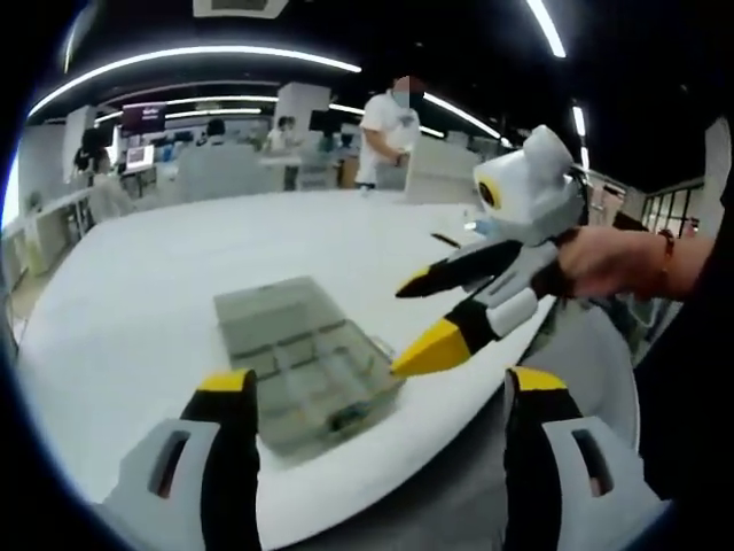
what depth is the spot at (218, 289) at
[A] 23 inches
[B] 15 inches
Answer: B
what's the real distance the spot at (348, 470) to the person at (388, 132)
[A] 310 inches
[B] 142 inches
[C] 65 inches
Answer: C
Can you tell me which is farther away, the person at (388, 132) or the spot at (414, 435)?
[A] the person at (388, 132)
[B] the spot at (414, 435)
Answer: A
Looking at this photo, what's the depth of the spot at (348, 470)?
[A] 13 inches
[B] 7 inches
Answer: B
